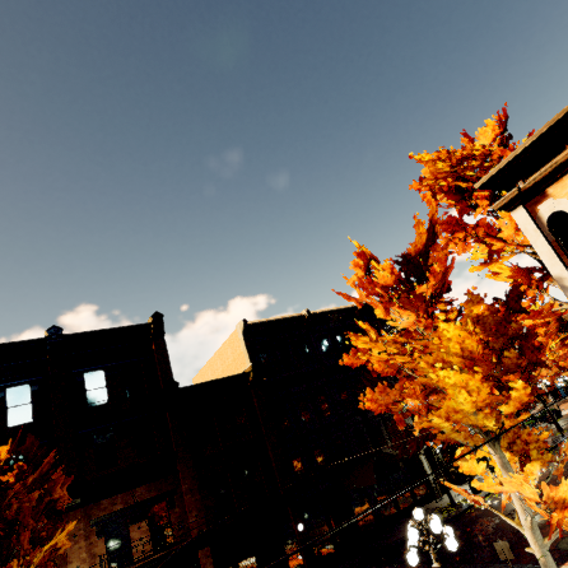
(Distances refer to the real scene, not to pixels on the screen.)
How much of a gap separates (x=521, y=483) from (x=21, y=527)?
16405 millimetres

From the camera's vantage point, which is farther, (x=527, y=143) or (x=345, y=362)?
(x=345, y=362)

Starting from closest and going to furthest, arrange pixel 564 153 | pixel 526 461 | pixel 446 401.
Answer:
1. pixel 564 153
2. pixel 446 401
3. pixel 526 461

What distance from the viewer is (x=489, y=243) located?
17559 millimetres

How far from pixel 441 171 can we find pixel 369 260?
27.9 feet

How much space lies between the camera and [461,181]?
19078 mm

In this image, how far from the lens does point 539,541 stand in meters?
8.82

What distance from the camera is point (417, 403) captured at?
10105 mm

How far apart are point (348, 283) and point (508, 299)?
423cm

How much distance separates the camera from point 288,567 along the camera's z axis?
70.4 ft

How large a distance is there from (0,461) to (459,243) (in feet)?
60.1

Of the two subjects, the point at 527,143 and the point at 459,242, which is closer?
the point at 527,143

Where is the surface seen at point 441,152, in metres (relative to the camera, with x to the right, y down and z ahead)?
(6.55, -5.49, 16.06)

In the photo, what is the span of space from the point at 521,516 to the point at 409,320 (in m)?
4.87

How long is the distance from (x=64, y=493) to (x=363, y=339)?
12.6 meters

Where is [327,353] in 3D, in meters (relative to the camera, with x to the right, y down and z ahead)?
(3.34, 4.89, 29.69)

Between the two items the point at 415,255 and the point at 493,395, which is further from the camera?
the point at 415,255

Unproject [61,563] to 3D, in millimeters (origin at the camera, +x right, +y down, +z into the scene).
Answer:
(-8990, 11370, 18259)

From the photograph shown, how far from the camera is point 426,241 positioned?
1126cm

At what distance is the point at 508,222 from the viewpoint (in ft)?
51.1

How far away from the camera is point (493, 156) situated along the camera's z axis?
55.9 ft

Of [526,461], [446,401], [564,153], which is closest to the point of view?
[564,153]

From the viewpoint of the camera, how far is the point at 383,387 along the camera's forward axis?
399 inches
